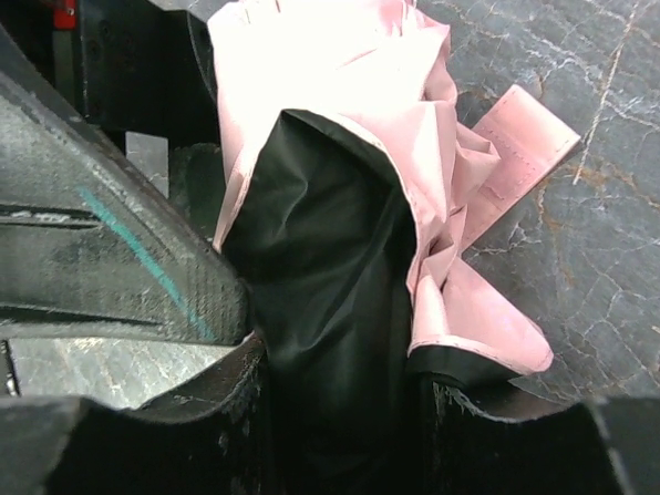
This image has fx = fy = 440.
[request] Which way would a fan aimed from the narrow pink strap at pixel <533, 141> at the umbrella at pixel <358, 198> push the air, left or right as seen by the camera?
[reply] left
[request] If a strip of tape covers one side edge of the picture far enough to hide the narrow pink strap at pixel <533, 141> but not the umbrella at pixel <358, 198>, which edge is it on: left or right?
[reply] right
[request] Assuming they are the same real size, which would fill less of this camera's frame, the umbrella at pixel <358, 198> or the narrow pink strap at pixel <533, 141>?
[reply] the narrow pink strap
